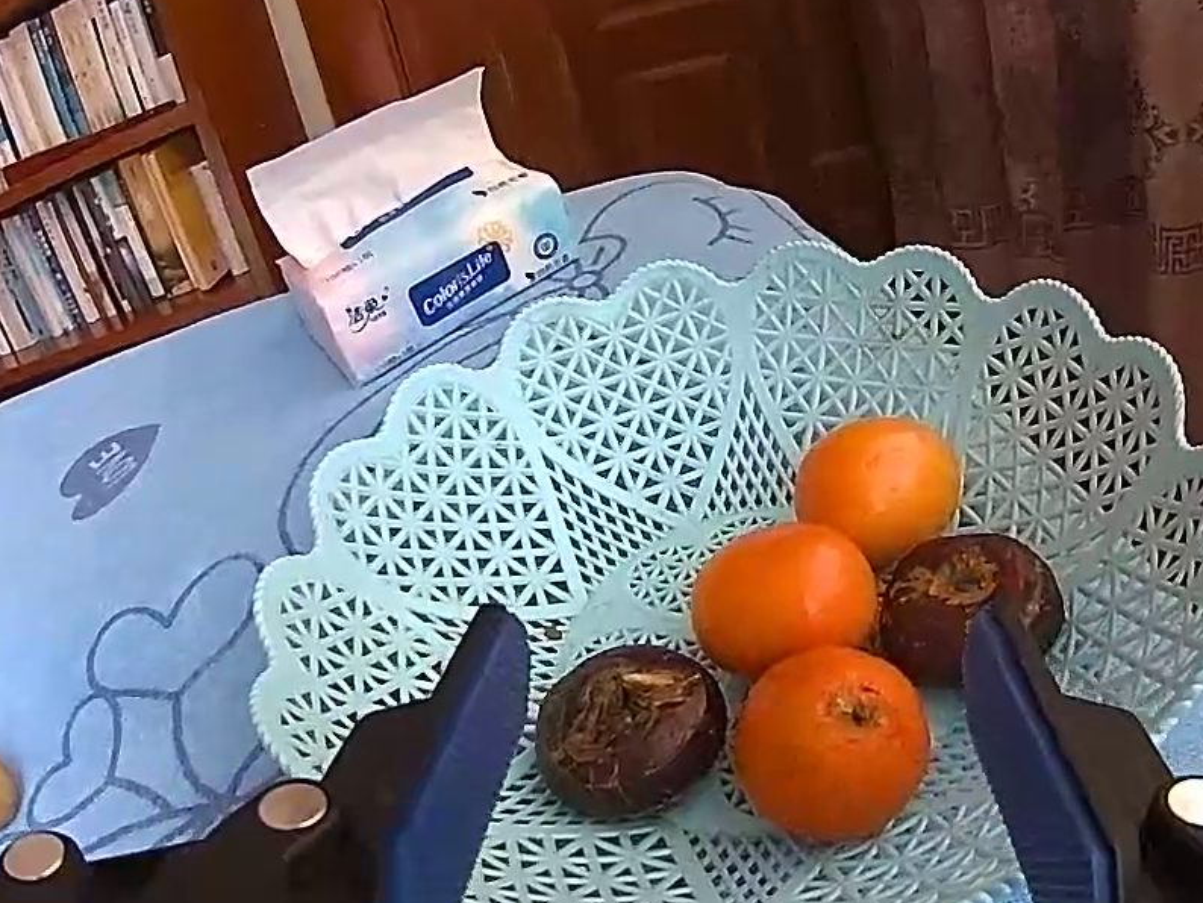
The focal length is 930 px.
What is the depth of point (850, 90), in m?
1.236
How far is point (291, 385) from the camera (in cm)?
40.5
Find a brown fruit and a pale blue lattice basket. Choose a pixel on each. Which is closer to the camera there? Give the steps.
Brown fruit: pixel (946, 584), depth ≈ 19.8 cm
Pale blue lattice basket: pixel (567, 481), depth ≈ 26.9 cm
Depths: 19.8 < 26.9
Closer to the camera: brown fruit
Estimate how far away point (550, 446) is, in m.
0.269
